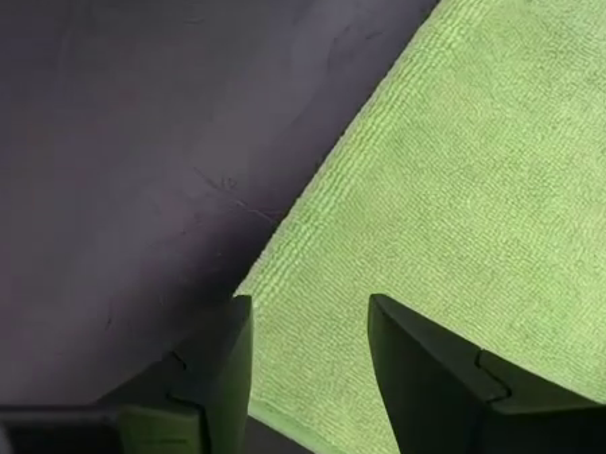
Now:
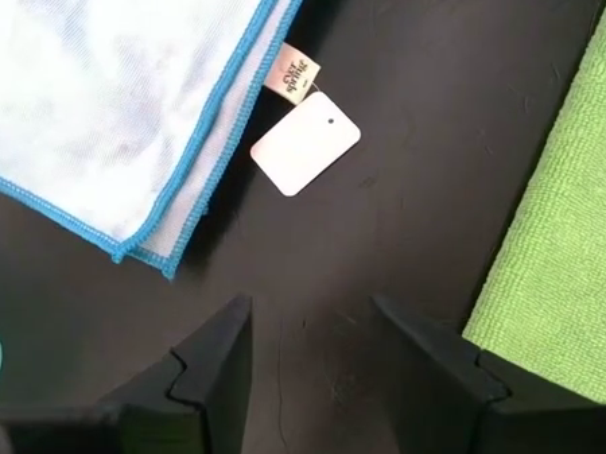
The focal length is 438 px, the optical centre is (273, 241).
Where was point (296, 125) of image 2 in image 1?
out of view
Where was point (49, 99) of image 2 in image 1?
out of view
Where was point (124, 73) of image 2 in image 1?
out of view
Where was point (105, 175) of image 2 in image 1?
out of view
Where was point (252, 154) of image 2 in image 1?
out of view
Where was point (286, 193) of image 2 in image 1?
out of view
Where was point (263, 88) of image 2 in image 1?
out of view
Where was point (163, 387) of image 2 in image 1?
on the gripper
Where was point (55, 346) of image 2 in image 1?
out of view
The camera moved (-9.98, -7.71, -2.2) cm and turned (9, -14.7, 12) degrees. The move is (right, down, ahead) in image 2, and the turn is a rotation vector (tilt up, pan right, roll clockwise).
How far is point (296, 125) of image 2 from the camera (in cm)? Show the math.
Same point in image 1: out of view, so can't triangulate
Depth by eye ≈ 23.0 cm
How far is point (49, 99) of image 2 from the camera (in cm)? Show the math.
Same point in image 1: out of view, so can't triangulate
Depth by eye ≈ 21.1 cm
